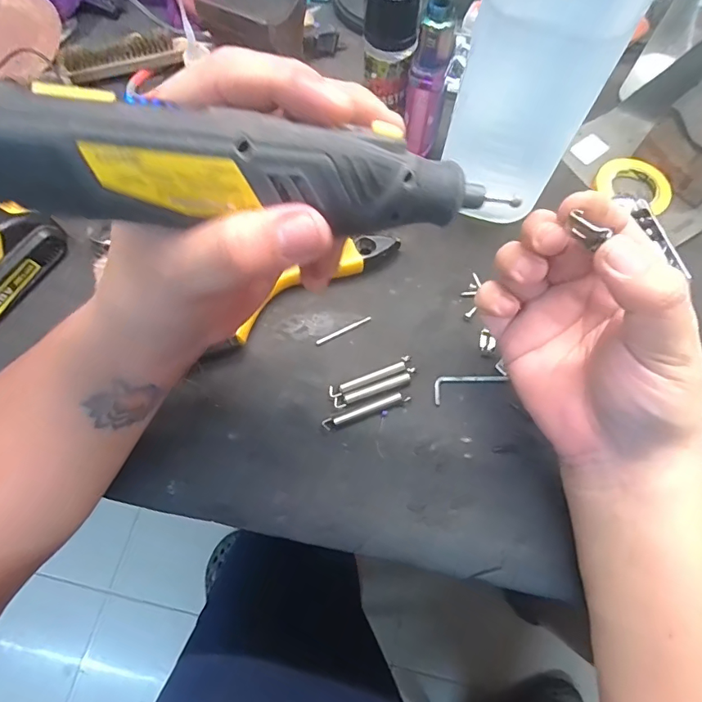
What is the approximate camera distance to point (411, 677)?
956mm

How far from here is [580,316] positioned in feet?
0.853

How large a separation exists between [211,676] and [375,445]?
0.364 m

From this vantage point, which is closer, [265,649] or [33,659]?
[265,649]

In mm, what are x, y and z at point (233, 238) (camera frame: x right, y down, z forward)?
(-39, -37, 151)

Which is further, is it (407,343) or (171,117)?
(407,343)

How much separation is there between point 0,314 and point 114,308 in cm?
20.5

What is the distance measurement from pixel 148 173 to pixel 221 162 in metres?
0.023

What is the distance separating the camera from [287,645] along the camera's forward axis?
0.499 meters

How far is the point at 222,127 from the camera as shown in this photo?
0.483 feet

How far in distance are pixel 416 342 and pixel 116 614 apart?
0.991m

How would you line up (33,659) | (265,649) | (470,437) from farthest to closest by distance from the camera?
(33,659)
(265,649)
(470,437)

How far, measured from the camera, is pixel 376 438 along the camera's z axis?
1.027 feet

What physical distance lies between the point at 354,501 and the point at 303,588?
288mm

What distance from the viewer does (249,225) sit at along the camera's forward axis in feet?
0.503

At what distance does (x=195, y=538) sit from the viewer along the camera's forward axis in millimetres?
1032

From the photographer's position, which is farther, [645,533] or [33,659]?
[33,659]

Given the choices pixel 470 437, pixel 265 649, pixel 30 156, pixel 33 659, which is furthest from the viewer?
pixel 33 659

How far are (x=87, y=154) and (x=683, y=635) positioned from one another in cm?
32.0

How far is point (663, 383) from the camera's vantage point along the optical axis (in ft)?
0.683

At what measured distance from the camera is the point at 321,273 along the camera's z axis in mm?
202

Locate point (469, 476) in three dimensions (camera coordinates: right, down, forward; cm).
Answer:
(8.0, 8.5, 30.8)

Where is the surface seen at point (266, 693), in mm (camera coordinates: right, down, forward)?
(-89, 360, 478)
